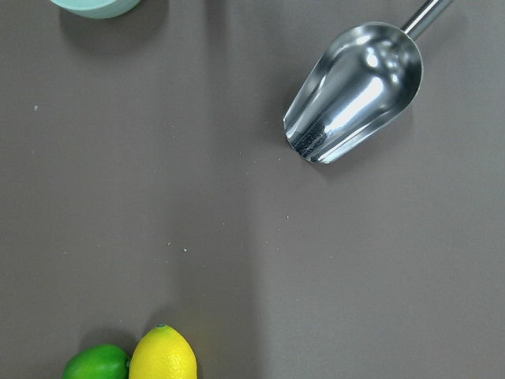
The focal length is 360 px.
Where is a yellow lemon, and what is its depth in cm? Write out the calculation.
Location: (163, 355)
Endpoints: (134, 351), (192, 351)
Apparent size = 192 − 134 = 58 px
Actual size ≈ 5.6 cm
Distance from the camera = focal length × actual size / apparent size = 360 × 5.6 / 58 = 34.8 cm
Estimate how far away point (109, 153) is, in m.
0.419
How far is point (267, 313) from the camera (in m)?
0.388
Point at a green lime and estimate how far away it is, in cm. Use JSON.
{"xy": [104, 361], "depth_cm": 36.7}
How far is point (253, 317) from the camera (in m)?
0.389
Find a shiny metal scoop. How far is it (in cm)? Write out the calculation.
Location: (364, 82)
Endpoints: (331, 45), (409, 102)
Apparent size = √((409 − 331)² + (102 − 45)²) = 97 px
Actual size ≈ 9.4 cm
Distance from the camera = focal length × actual size / apparent size = 360 × 9.4 / 97 = 34.9 cm
